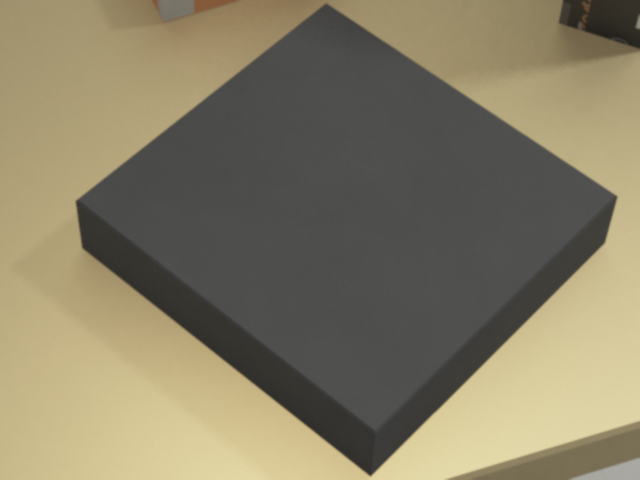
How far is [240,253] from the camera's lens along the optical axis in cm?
65.9

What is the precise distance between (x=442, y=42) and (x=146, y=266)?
19.1 centimetres

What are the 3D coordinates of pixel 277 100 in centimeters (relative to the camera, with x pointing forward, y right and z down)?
(70.6, -1.7, -5.7)

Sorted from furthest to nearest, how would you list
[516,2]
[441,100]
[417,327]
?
1. [516,2]
2. [441,100]
3. [417,327]

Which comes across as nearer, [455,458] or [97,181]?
[455,458]

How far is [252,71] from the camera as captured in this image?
0.71 m

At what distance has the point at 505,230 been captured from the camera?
669mm

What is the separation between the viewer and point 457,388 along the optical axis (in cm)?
66.1

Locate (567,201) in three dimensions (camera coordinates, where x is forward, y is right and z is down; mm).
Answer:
(678, 98, -15)

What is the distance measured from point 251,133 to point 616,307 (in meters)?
0.16

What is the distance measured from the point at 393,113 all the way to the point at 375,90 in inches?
0.56

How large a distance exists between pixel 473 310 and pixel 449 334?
0.57 inches

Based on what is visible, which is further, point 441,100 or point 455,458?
point 441,100

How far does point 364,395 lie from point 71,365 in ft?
0.40

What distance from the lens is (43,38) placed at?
0.77 meters

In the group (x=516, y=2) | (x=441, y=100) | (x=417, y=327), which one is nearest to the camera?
(x=417, y=327)

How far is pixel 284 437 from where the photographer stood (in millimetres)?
649

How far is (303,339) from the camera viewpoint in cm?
63.6

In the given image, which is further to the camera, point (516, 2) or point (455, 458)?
point (516, 2)

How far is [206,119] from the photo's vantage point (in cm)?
69.8

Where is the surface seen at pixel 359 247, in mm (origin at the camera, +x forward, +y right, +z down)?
(662, 15, 3)

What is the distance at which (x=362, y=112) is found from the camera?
70.3 cm

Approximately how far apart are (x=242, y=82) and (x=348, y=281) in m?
0.11
